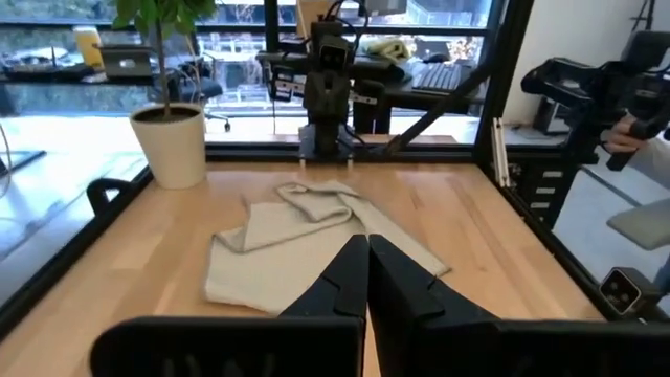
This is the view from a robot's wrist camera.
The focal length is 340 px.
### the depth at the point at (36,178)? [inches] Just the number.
91.2

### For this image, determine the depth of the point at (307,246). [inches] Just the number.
20.4

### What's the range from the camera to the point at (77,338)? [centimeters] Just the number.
37.6

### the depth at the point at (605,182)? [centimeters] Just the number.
251.9

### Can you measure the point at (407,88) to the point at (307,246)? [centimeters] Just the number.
77.0

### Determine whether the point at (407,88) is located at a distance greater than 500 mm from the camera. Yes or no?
yes

